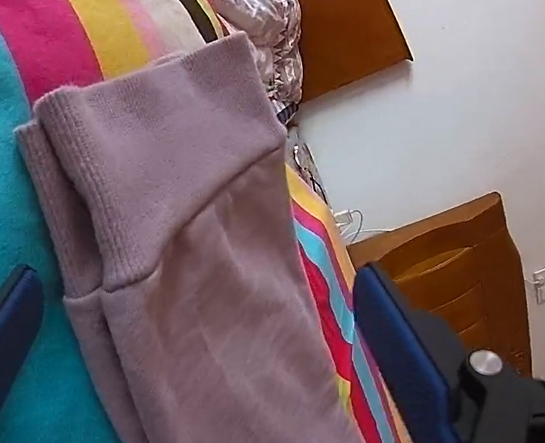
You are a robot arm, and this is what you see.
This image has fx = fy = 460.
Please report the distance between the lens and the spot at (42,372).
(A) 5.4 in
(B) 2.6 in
A

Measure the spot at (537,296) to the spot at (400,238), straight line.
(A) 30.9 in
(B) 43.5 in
A

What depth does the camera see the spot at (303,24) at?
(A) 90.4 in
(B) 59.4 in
B

